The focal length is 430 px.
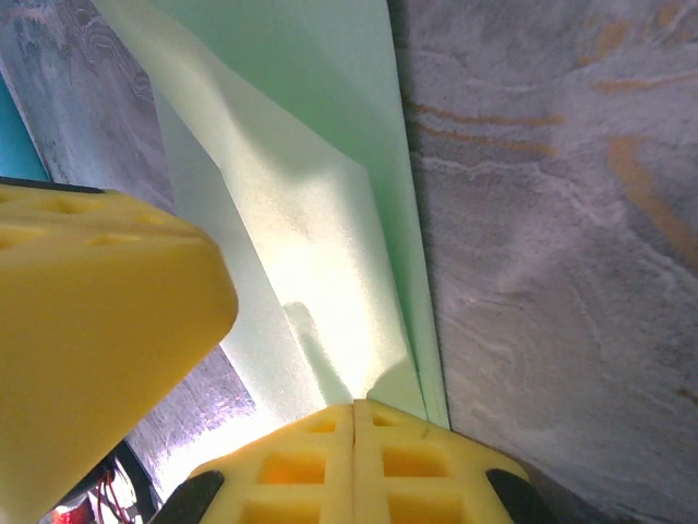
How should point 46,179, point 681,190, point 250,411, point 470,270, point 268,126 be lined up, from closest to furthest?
point 681,190, point 470,270, point 268,126, point 250,411, point 46,179

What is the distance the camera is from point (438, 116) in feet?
0.205

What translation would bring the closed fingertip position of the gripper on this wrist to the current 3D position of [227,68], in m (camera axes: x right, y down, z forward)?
(-0.029, -0.079, 0.002)

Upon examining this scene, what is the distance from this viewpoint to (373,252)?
0.249 ft

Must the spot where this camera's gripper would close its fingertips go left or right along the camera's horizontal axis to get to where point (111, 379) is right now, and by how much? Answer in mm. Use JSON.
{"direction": "left", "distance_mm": 32}

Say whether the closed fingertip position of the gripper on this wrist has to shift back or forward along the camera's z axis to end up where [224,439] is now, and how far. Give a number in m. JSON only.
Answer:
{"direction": "forward", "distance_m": 0.072}

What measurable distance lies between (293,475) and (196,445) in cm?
14.4

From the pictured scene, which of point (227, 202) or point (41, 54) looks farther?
point (41, 54)

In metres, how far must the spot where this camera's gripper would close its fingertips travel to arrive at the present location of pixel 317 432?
0.019

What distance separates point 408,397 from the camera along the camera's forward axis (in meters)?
0.081

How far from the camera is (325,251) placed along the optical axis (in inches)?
3.35

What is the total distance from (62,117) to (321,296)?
208 millimetres

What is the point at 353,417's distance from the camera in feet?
0.271

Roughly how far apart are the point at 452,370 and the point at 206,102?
0.085 m

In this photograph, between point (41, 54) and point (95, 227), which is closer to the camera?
point (95, 227)

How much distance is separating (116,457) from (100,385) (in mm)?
349

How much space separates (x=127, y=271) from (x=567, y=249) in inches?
2.23

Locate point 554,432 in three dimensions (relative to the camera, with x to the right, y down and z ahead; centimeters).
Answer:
(3.0, 2.5, 6.2)

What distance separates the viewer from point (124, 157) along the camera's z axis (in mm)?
164

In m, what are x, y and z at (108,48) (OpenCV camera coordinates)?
(-0.085, -0.075, 0.148)

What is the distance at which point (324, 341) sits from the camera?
0.095 meters

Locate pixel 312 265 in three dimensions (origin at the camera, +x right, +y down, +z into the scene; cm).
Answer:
(-0.8, 0.1, 9.0)

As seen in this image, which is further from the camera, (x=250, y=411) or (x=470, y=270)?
(x=250, y=411)

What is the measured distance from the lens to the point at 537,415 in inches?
2.49

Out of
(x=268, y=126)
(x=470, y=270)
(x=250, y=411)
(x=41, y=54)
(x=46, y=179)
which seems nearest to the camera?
(x=470, y=270)

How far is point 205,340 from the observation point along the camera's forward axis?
6.4 centimetres

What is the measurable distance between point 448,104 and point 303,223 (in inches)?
1.53
